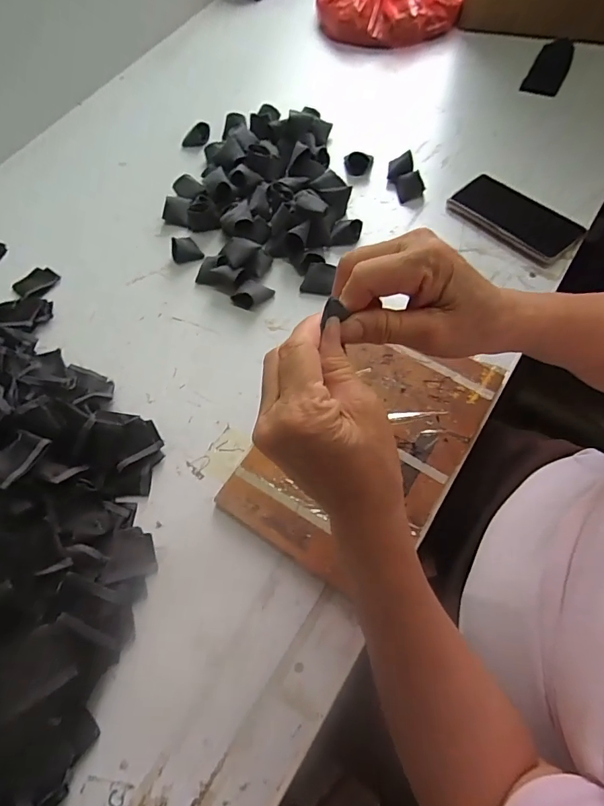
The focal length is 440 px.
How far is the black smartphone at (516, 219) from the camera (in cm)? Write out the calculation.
Opposite edges: (458, 190), (568, 250)
Real span across the line of sight: about 16.0 cm
Apparent span = sqrt((568 - 458)^2 + (250 - 190)^2) = 125 px
Depth = focal length * real span / apparent span = 440 * 16.0 / 125 = 56.3 cm
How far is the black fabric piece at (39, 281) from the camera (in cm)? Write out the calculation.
Opposite edges: (19, 297), (53, 271)
Real span across the line of sight: about 5.9 cm
Apparent span = sqrt((53 - 19)^2 + (297 - 271)^2) = 43 px
Depth = focal length * real span / apparent span = 440 * 5.9 / 43 = 60.4 cm
